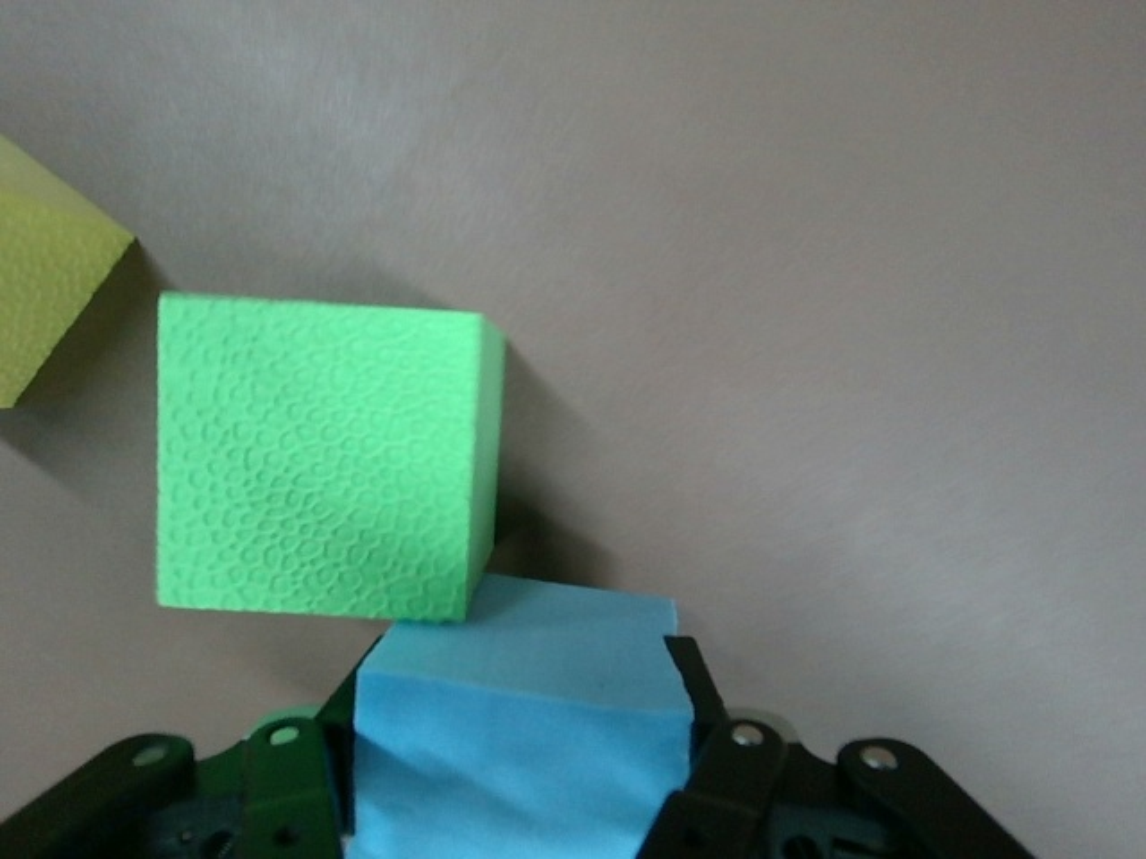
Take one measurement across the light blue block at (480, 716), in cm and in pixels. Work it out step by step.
Real size ~ 5.6 cm
Endpoints: (355, 716), (693, 716)
Size in the image = 693 - 355 = 338 px
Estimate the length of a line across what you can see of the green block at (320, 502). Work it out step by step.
Real size ~ 5.9 cm
Endpoints: (314, 615), (333, 304)
Size in the image = sqrt((333 - 314)**2 + (615 - 304)**2) = 312 px
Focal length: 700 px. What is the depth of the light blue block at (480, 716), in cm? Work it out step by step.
Distance from the camera = focal length * real size / size in the image = 700 * 5.6 / 338 = 11.6 cm
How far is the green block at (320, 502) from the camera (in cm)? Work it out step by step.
Distance from the camera = focal length * real size / size in the image = 700 * 5.9 / 312 = 13.2 cm
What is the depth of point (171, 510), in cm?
13.0
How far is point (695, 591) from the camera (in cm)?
19.9
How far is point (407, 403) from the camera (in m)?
0.130
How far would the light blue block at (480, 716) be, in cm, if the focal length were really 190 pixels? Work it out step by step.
Distance from the camera = focal length * real size / size in the image = 190 * 5.6 / 338 = 3.1 cm
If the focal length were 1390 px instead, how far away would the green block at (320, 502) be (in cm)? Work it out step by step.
Distance from the camera = focal length * real size / size in the image = 1390 * 5.9 / 312 = 26.3 cm
